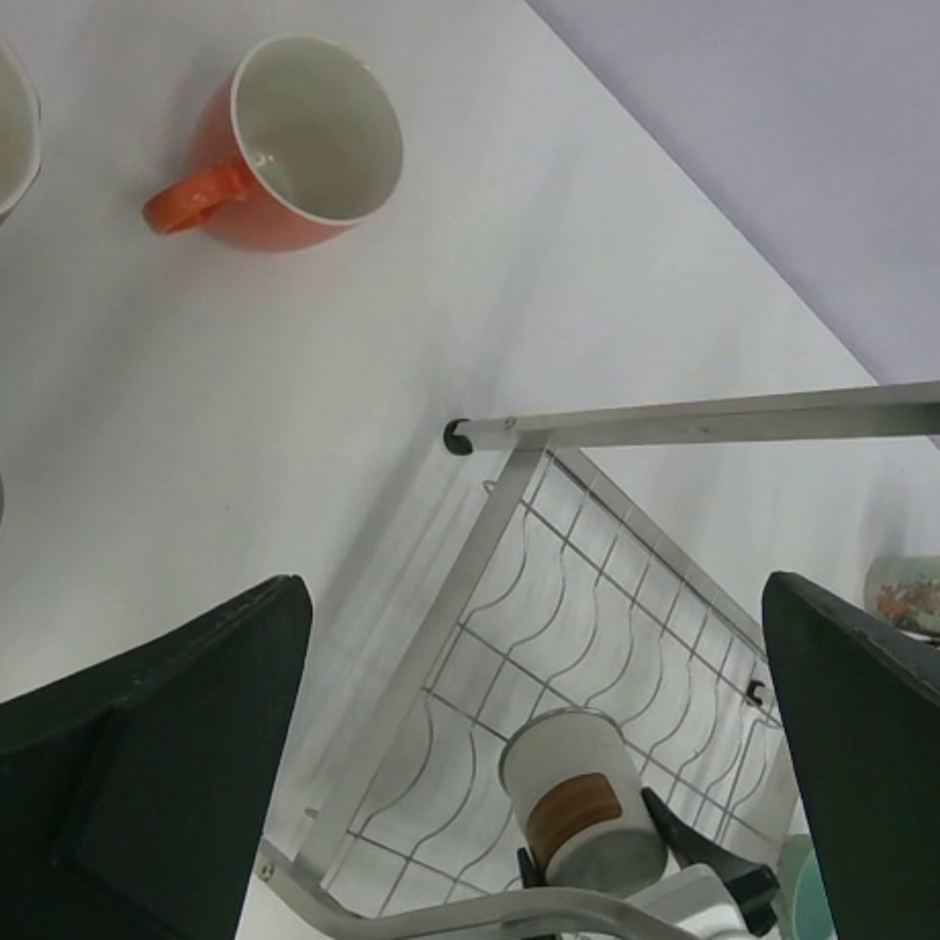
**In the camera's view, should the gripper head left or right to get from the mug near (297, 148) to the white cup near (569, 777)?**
right

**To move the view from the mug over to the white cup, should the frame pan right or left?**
right

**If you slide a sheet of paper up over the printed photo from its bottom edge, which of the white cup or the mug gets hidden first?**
the white cup

